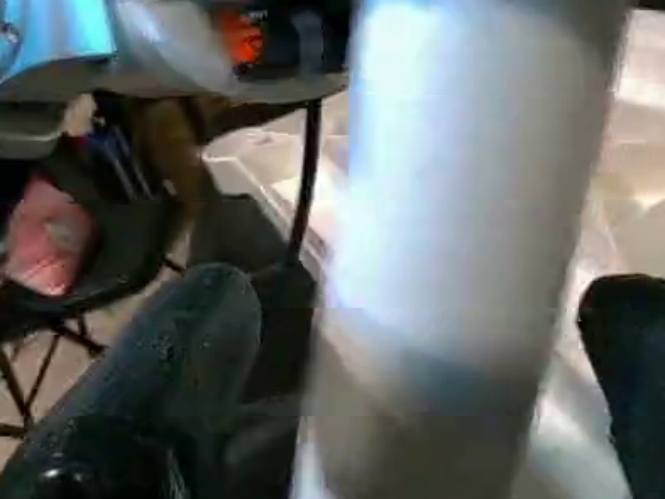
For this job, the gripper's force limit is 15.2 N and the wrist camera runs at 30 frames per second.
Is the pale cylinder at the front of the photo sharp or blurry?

It is blurry, with soft, smeared edges.

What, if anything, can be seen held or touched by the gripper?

Unclear; no gripper fingers are visible

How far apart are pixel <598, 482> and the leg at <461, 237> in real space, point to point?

distance from pixel <598, 482> to the leg at <461, 237> is roughly 7.5 inches

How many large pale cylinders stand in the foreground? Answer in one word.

One

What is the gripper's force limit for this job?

The gripper's force limit is 15.2 N.

